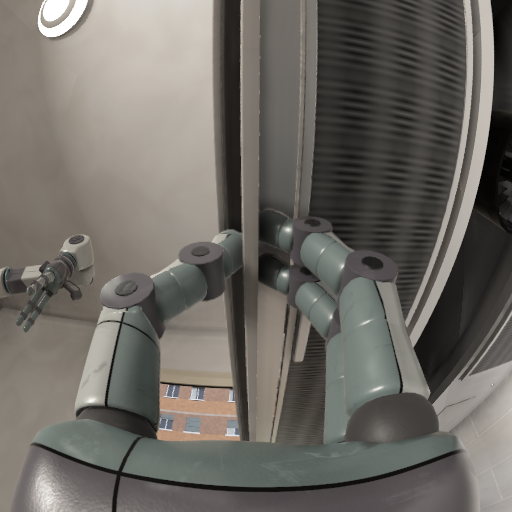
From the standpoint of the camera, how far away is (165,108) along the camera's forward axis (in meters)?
1.069

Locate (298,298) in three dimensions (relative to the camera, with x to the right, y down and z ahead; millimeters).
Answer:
(18, 18, 109)

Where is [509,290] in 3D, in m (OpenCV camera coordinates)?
(0.248, 0.034, 0.173)

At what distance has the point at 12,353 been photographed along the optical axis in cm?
137.8

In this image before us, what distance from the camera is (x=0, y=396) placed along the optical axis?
103.9cm

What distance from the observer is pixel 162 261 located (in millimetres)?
1506

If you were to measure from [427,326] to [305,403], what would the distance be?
0.921ft

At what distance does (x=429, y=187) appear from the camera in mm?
127

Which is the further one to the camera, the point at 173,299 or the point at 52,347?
the point at 52,347

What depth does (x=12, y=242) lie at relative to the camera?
4.660 feet

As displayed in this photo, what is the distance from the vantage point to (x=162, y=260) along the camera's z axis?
1.502m

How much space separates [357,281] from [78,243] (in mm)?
692

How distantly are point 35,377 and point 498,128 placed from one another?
232.6 centimetres

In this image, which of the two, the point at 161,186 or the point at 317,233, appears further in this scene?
the point at 161,186

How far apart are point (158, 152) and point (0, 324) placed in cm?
227.4

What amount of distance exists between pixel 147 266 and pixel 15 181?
1.129 metres

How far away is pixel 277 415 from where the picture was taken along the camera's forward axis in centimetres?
25.4

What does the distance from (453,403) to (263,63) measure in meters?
0.476

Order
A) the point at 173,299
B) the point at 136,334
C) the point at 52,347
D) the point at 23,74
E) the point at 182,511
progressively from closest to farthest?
the point at 182,511
the point at 136,334
the point at 173,299
the point at 23,74
the point at 52,347

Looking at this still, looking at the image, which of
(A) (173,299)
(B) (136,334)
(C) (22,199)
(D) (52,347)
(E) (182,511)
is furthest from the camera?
(D) (52,347)

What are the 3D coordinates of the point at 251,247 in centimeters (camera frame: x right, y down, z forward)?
(-0.2, -0.4, 11.0)

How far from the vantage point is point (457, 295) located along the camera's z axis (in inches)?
13.57

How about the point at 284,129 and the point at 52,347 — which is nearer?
the point at 284,129
